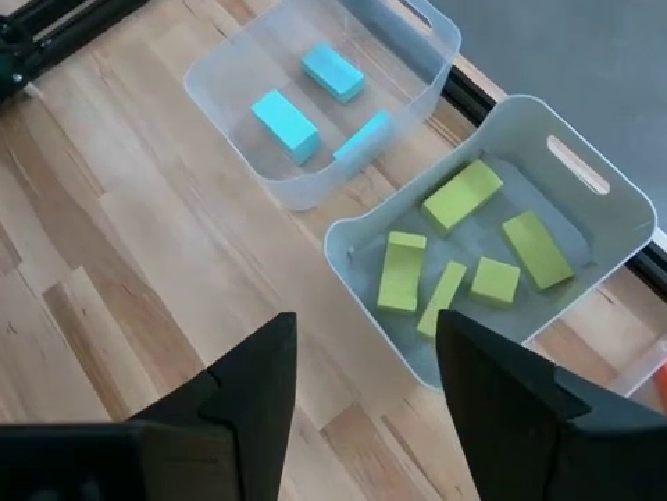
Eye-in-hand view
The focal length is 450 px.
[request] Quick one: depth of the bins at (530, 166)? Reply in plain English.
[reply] About 37.5 cm.
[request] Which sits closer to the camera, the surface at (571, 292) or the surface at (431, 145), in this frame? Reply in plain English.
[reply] The nearer one is the surface at (571, 292).
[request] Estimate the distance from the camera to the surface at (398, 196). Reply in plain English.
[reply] That's 35.2 cm.
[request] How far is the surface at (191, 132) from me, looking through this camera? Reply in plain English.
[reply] It's about 44.1 cm away.
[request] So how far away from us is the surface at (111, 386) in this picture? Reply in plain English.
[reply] That's 37.5 cm.
